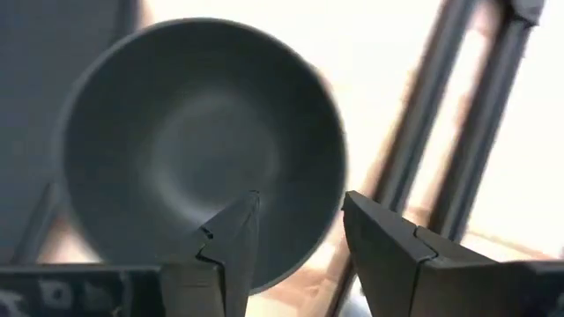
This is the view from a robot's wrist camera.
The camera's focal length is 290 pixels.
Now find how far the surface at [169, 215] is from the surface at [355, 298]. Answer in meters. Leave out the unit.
0.155

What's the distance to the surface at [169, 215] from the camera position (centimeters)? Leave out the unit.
20.7

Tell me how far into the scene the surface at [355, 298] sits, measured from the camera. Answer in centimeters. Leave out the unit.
22.1

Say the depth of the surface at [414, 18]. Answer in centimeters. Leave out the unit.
24.7

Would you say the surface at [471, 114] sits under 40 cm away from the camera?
Yes.

